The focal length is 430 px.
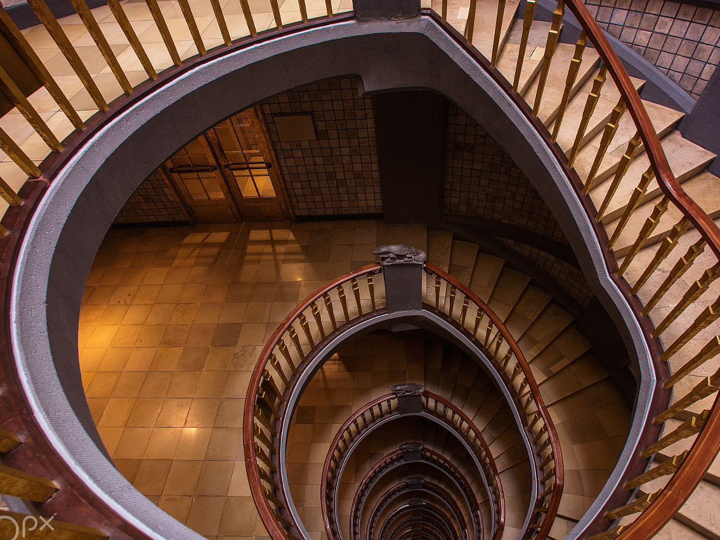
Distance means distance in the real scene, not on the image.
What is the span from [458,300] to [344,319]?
1.49 meters

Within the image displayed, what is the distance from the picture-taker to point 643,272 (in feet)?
8.47

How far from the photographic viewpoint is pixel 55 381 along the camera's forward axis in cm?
188

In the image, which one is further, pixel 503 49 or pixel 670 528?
pixel 503 49

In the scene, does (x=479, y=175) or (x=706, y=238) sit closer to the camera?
(x=706, y=238)

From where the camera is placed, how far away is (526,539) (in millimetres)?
3786

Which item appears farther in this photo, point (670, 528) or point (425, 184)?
point (425, 184)

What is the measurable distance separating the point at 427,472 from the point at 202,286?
17.9 feet

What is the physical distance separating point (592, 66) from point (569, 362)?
3.36m

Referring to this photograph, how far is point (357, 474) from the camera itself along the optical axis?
6812 mm

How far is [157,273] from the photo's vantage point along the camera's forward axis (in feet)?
20.4

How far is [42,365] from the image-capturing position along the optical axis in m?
1.92

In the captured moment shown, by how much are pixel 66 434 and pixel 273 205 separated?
487cm

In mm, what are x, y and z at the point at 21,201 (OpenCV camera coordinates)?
(-1672, -342, 2338)

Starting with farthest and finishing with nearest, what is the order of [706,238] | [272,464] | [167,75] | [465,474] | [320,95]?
[465,474]
[320,95]
[272,464]
[167,75]
[706,238]

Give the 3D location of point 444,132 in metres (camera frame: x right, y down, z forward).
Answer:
(1.05, -1.66, 5.12)

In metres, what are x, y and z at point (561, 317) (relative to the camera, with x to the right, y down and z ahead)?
(2.76, 0.65, 5.55)

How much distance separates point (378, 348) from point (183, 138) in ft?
14.2

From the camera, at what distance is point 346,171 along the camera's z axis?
575 centimetres

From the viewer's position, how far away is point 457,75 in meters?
3.34

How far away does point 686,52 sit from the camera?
3555 mm

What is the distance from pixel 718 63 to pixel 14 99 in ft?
15.3

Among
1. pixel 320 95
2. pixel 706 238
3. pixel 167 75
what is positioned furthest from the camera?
pixel 320 95
